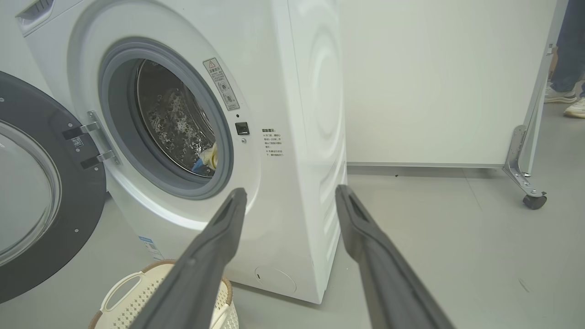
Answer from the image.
Question: How far does the door seen at (x=77, y=206) sit from the spot at pixel (x=466, y=128)? (in centimetres) No need to be exact.
Answer: 123

Question: How far does the spot at pixel (x=114, y=39) sit from the spot at pixel (x=379, y=23)? (in centimetres) No need to be exact.
Answer: 77

Question: How far does the spot at pixel (x=271, y=216) sit from the spot at pixel (x=70, y=20)? (in centimetres) No need to be exact.
Answer: 50

Question: How far does the spot at pixel (x=416, y=154) sit from the spot at pixel (x=44, y=305)? (in centimetres) No need to be exact.
Answer: 144

Question: Estimate depth: the spot at pixel (x=466, y=128). (in centimetres) No need to be exact.
Answer: 85

